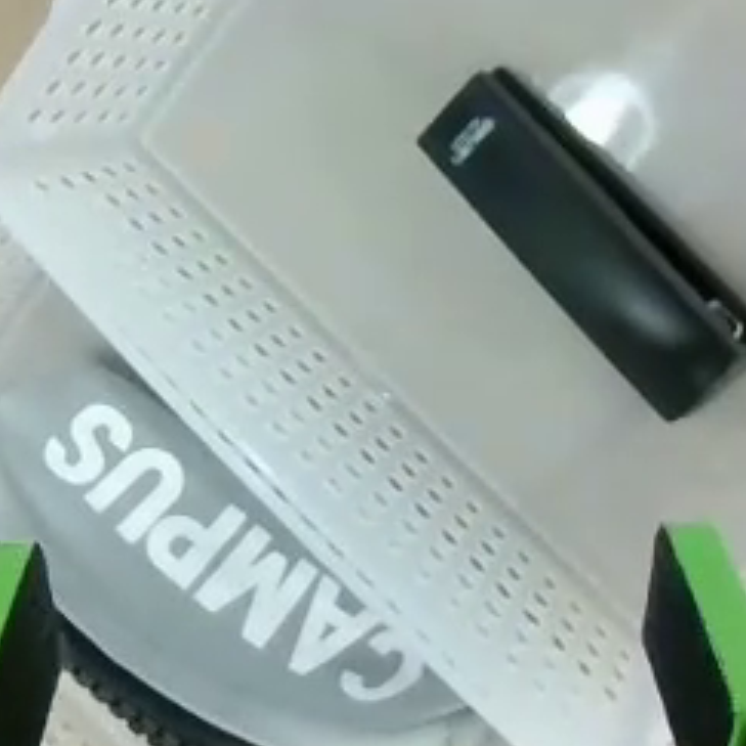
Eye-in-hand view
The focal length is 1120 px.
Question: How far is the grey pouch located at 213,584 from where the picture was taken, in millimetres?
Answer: 360 millimetres

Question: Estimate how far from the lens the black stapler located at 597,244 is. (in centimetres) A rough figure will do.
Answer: 30 centimetres

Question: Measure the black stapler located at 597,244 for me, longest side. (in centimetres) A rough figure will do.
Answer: 11 centimetres

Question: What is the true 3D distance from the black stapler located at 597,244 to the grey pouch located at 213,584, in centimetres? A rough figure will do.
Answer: 17 centimetres

